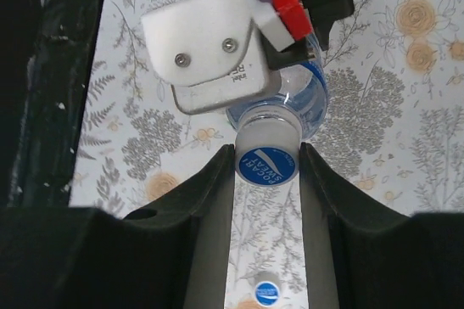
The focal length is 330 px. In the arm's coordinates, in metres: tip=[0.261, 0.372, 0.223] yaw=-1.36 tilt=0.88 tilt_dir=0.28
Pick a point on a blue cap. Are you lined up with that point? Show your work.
Blue cap: at (265, 165)
Where the gripper would land if lowered vertically: (287, 127)
Error right in the image: about 0.000 m
Error up in the image: about -0.004 m
Image right, in the arm's axes = (cos(yaw), sin(yaw)) = (cos(-1.36), sin(-1.36)) = (0.209, -0.978)
Image up, in the arm's axes = (-sin(yaw), cos(yaw)) = (0.978, 0.209)
Move = error right * image right + error up * image up = 0.000 * (0.209, -0.978) + (-0.004) * (0.978, 0.209) = (-0.004, -0.001) m
Target = tip + move = (0.261, 0.372) + (-0.004, -0.001) = (0.257, 0.371) m
Distance to move = sqrt((-0.004)^2 + (-0.001)^2) = 0.004 m
Lined up (within 0.02 m)? 0.004 < 0.02, so yes
